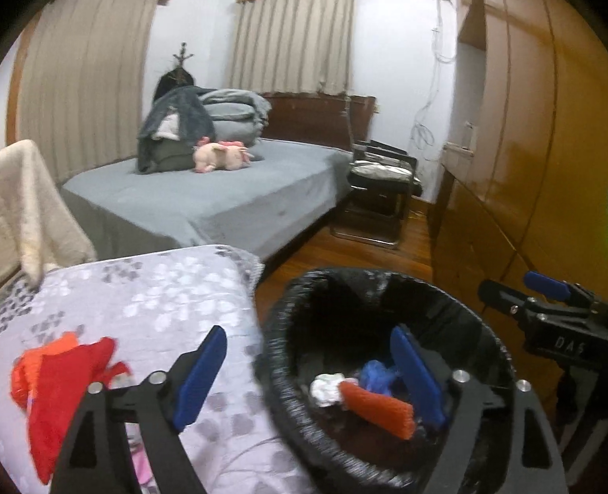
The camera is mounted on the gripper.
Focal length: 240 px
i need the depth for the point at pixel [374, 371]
around 351 mm
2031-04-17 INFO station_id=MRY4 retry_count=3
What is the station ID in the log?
The station ID is MRY4.
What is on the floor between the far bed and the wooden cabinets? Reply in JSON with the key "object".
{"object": "chair"}
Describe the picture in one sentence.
A bedroom with a grey-covered bed holding folded bedding and a pink plush toy, a patterned surface with red and orange cloths in front, and an open bin lined with a black bag beside it, with gripper parts at the edge of the view.
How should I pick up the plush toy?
Grip it gently around its body and lift it straight up, since it is soft and will squash.
